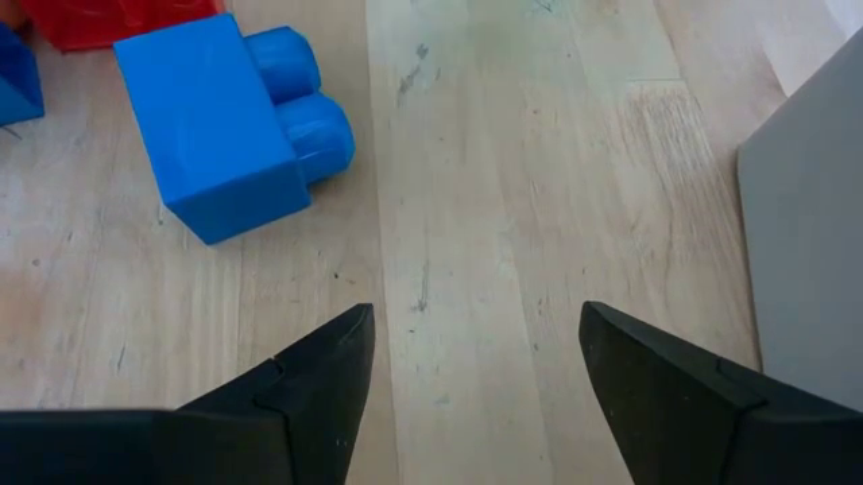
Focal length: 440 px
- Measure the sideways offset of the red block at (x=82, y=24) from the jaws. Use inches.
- 5.6 in to the left
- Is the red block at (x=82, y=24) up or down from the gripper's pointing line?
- up
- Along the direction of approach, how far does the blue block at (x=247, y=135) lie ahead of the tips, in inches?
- 1.5 in
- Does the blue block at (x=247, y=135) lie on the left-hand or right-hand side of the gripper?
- left
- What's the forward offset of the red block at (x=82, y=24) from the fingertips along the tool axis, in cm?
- 8.6 cm
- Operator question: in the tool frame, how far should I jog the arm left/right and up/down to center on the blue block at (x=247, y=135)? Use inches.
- 2.6 in to the left and 1.6 in up
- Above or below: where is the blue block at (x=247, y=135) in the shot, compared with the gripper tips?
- above
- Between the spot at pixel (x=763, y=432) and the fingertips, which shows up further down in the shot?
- the spot at pixel (x=763, y=432)
